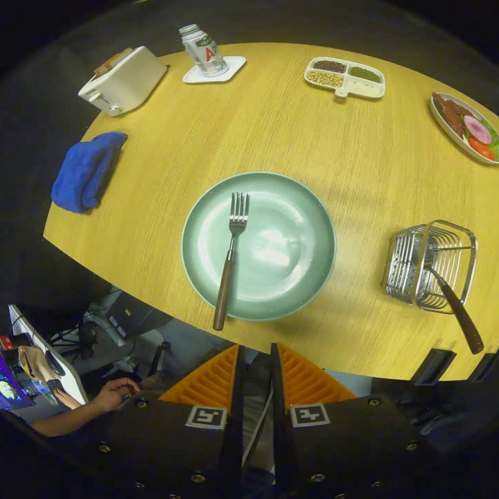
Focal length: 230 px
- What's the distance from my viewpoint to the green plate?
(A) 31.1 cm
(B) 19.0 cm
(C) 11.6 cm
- A
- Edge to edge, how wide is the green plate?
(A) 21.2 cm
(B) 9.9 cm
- A
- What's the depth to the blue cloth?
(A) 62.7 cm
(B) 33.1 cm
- B
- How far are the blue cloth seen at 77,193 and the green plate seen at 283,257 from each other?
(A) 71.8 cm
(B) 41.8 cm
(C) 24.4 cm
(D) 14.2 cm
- B
